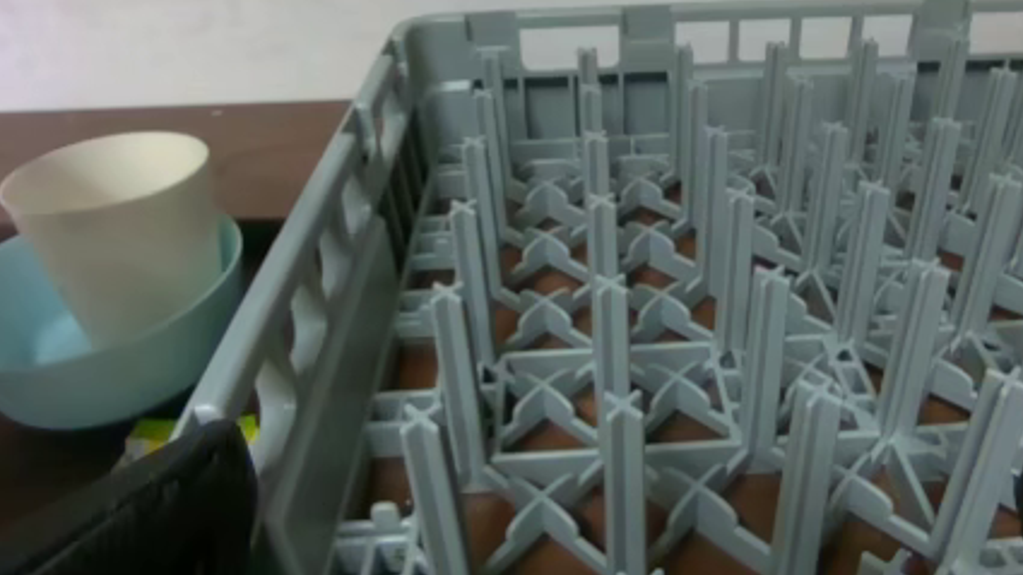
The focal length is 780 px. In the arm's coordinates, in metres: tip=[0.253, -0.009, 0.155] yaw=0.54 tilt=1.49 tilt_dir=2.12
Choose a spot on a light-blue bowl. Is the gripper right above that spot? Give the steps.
Light-blue bowl: at (1, 335)
Spot straight below the gripper: below the image
Offset right in the image ≈ -0.273 m
Offset up in the image ≈ 0.192 m
Image right, in the arm's axes = (cos(yaw), sin(yaw)) = (cos(0.54), sin(0.54)) = (0.858, 0.514)
Image up, in the arm's axes = (-sin(yaw), cos(yaw)) = (-0.514, 0.858)
Move = offset right × image right + offset up × image up = -0.273 × (0.858, 0.514) + 0.192 × (-0.514, 0.858) = (-0.333, 0.024) m
Goal = tip + move = (0.253, -0.009) + (-0.333, 0.024) = (-0.080, 0.015) m
Distance to move = √((-0.333)² + 0.024²) = 0.334 m
Lined up (within 0.02 m)? 0.334 ≥ 0.02, so no
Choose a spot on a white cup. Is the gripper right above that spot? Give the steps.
White cup: at (119, 275)
Spot straight below the gripper: below the image
Offset right in the image ≈ -0.210 m
Offset up in the image ≈ 0.191 m
Image right, in the arm's axes = (cos(yaw), sin(yaw)) = (cos(0.54), sin(0.54)) = (0.858, 0.514)
Image up, in the arm's axes = (-sin(yaw), cos(yaw)) = (-0.514, 0.858)
Move = offset right × image right + offset up × image up = -0.210 × (0.858, 0.514) + 0.191 × (-0.514, 0.858) = (-0.278, 0.056) m
Goal = tip + move = (0.253, -0.009) + (-0.278, 0.056) = (-0.025, 0.047) m
Distance to move = √((-0.278)² + 0.056²) = 0.284 m
Lined up (within 0.02 m)? 0.284 ≥ 0.02, so no
